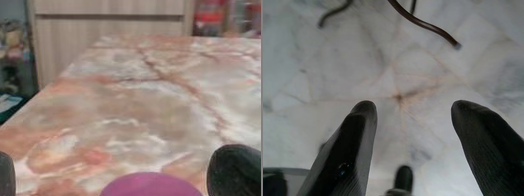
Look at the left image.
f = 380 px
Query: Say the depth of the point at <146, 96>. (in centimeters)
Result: 64.3 cm.
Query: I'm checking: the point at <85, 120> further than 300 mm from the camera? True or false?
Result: True.
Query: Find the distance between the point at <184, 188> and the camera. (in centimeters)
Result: 27.4 cm.
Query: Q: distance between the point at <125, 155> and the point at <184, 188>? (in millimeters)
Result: 196 mm.
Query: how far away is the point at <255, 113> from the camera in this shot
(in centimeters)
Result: 58.5 cm.
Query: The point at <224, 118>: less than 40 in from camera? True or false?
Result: True.
